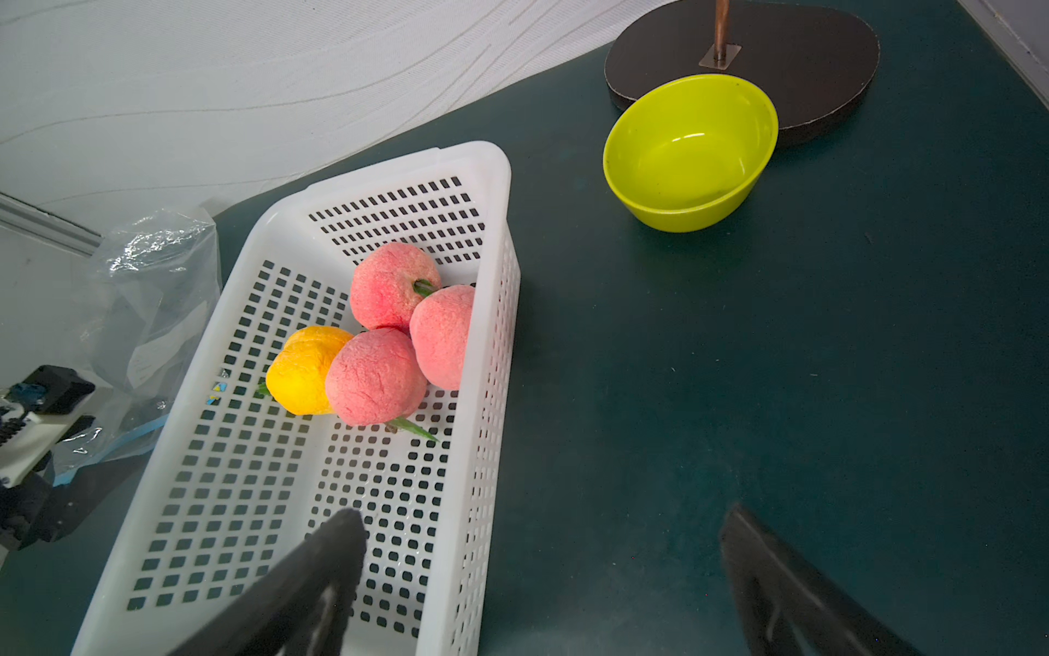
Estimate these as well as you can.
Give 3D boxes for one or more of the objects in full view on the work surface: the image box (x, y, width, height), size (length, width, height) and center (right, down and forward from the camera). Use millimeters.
yellow-green bowl: [603, 74, 175, 158], [120, 108, 48], [124, -117, 285] mm

